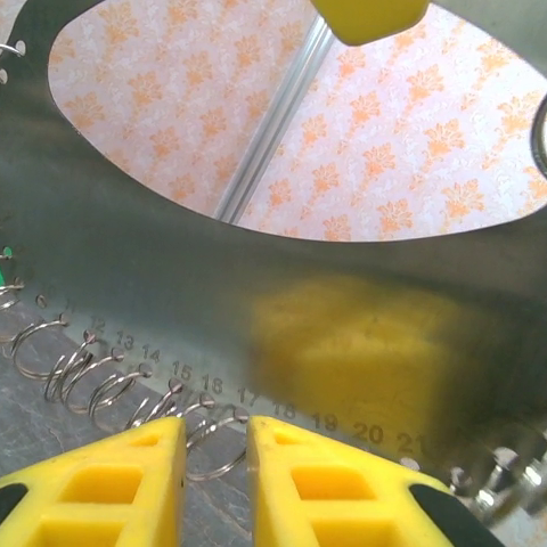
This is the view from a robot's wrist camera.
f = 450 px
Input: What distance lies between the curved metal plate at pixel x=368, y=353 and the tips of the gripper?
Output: 3.6 cm.
